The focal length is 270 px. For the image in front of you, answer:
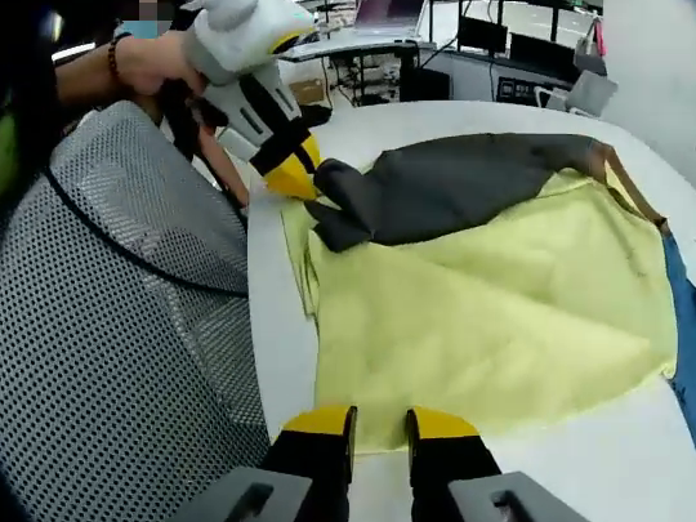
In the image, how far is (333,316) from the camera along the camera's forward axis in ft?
0.506

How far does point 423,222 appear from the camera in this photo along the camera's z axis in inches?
7.63

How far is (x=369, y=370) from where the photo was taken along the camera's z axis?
13.0 cm

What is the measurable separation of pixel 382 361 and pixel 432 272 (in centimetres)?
6.6

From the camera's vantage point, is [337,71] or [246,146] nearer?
[246,146]

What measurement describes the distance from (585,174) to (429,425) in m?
0.317

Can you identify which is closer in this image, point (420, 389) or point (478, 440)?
point (478, 440)

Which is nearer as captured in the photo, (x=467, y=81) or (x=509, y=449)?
(x=509, y=449)

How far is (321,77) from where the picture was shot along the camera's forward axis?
3.277 metres

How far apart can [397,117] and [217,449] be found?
0.442 metres

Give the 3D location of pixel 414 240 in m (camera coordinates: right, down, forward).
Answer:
(0.046, -0.015, 0.186)

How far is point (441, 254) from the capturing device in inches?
6.83

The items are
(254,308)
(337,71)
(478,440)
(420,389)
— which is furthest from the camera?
(337,71)

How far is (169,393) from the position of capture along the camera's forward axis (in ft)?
0.355

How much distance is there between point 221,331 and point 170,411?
6.5cm

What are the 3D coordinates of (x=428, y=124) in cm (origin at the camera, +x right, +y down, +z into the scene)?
(11.1, -20.2, 34.9)

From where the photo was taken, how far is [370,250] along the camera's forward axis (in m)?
0.184

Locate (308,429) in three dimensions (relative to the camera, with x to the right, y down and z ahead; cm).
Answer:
(-1.5, 5.9, 8.3)

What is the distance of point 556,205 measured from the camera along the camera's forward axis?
0.653 ft

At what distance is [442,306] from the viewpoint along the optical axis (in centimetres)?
14.8

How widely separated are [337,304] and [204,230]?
123 millimetres

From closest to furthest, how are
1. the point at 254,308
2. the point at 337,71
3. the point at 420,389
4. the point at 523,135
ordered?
the point at 420,389
the point at 254,308
the point at 523,135
the point at 337,71

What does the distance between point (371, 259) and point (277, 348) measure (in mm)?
82
